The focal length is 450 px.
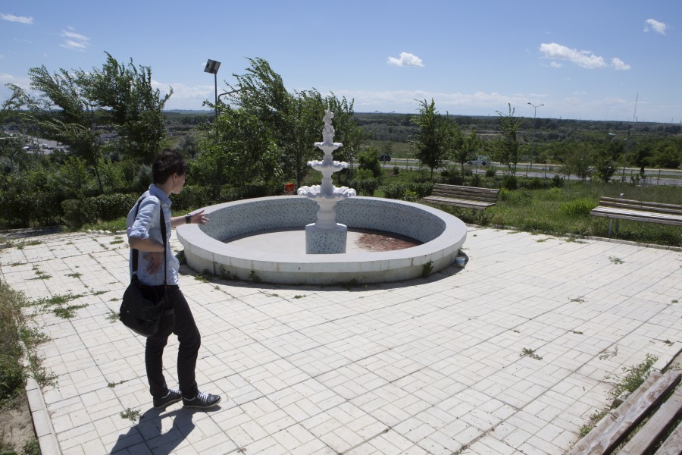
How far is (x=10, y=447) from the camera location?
11.0 ft

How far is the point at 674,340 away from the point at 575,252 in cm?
430

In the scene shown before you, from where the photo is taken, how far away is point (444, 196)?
13422 mm

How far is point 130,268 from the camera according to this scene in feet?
11.1

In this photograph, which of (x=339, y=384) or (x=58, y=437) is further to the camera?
(x=339, y=384)

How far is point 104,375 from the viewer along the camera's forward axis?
442cm

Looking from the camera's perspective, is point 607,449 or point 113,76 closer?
point 607,449

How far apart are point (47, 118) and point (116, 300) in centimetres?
1148

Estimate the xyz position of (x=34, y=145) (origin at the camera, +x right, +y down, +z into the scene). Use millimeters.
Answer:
(-12213, -3246, 18078)

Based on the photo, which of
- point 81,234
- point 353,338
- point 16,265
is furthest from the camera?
point 81,234

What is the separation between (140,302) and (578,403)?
12.4ft

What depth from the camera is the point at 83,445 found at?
11.2ft

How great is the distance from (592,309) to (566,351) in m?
1.67

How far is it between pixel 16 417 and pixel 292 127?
13388 millimetres

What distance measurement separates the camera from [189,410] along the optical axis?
384 centimetres

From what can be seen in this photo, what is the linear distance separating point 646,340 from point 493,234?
5917mm

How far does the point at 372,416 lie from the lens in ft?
12.4

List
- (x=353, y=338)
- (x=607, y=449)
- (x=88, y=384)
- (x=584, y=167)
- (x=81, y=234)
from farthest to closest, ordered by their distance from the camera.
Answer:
(x=584, y=167)
(x=81, y=234)
(x=353, y=338)
(x=88, y=384)
(x=607, y=449)

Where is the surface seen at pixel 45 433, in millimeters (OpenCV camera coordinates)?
(-2285, 1589, 3504)

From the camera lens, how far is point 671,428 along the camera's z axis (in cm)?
355

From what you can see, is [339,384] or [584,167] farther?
[584,167]

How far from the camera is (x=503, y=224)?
12.0 m

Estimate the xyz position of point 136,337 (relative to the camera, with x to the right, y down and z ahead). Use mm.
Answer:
(-2389, 1285, 5289)
